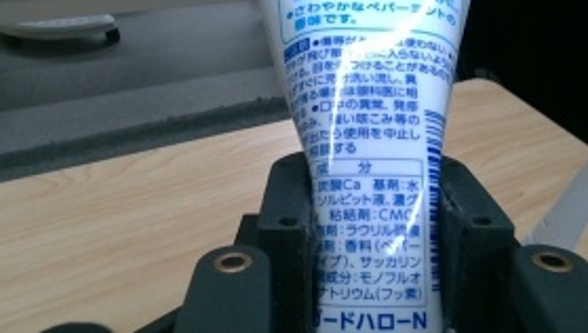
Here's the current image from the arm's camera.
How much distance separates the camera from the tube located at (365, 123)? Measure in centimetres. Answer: 9 cm
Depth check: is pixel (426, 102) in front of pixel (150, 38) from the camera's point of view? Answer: yes
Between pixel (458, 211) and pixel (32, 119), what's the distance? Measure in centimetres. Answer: 144 cm
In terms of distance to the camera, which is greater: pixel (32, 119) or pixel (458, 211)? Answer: pixel (32, 119)
